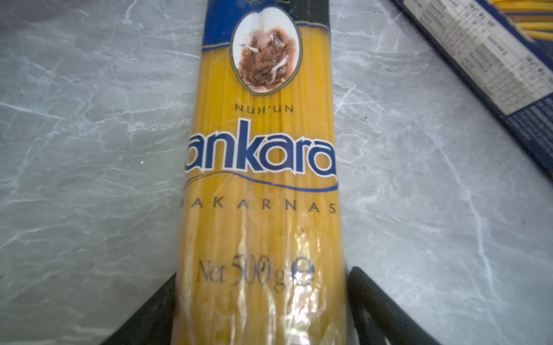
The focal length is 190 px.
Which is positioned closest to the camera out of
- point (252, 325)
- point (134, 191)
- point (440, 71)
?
point (252, 325)

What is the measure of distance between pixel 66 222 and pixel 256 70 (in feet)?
0.429

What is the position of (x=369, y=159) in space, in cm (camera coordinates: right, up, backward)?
(5.9, 0.5, -11.6)

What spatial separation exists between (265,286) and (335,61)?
138 millimetres

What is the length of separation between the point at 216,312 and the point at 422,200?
0.382 ft

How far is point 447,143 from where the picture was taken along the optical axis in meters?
0.118

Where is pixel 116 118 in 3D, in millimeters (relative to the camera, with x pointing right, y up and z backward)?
(-99, 31, -126)

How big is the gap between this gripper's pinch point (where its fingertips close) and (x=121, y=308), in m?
0.074

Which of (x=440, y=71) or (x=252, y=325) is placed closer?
(x=252, y=325)

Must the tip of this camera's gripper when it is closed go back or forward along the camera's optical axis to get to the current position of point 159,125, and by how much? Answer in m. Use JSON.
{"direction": "forward", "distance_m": 0.030}

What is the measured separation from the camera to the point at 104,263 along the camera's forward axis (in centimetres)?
10.2

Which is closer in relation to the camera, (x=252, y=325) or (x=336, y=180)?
(x=252, y=325)

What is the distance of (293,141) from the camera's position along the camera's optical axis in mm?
87

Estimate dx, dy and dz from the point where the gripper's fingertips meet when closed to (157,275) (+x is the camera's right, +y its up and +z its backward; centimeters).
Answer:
(-5.7, -0.1, -0.6)

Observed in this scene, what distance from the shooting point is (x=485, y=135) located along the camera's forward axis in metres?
0.119

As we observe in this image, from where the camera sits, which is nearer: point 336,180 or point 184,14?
point 336,180

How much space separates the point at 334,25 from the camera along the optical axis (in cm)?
14.5

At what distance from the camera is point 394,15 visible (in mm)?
147

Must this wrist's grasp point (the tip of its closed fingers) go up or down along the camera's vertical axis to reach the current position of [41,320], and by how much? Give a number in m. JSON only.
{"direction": "down", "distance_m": 0.019}

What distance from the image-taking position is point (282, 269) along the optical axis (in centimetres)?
7.1

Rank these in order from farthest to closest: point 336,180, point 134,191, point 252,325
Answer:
point 134,191 → point 336,180 → point 252,325

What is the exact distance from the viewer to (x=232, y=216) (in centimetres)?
7.7

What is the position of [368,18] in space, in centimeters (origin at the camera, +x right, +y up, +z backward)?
(7.5, 10.6, -14.7)

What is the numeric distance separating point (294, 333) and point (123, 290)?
0.089 m

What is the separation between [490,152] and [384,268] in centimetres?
9.4

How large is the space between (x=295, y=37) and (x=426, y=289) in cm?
14.0

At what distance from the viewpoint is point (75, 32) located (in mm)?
147
